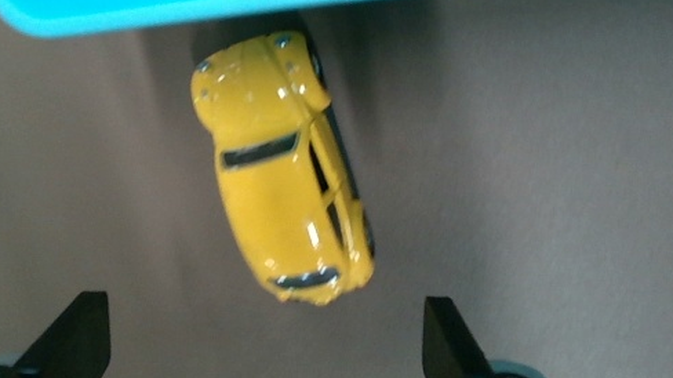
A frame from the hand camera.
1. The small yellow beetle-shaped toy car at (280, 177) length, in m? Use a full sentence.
Judging from the image, the small yellow beetle-shaped toy car at (280, 177) is about 0.104 m long.
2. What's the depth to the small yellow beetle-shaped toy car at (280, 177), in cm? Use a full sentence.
Along the camera's viewing axis, the small yellow beetle-shaped toy car at (280, 177) is 18.7 cm out.
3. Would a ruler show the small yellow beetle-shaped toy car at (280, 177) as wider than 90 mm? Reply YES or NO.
NO
